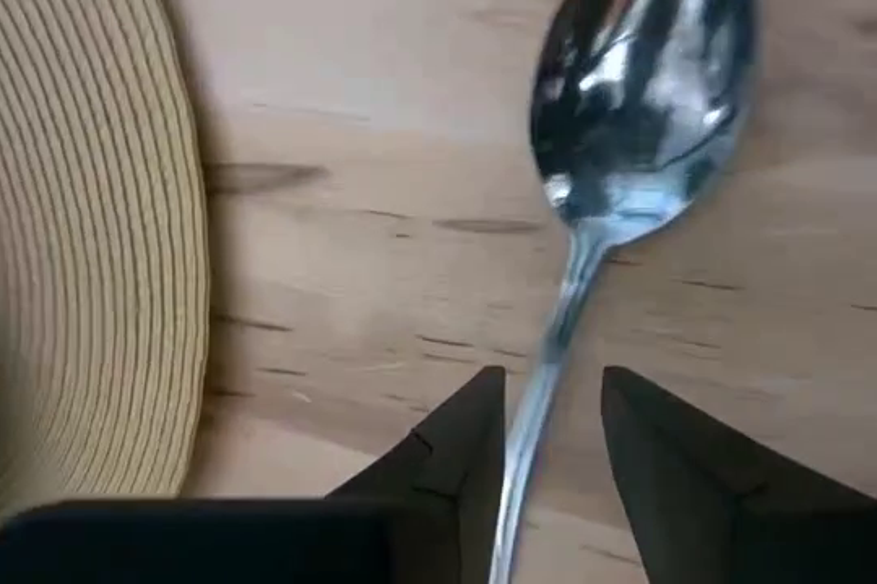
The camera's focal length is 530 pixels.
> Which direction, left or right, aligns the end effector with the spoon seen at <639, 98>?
Easy: right.
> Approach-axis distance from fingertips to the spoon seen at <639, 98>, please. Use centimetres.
Around 1.1 centimetres forward.
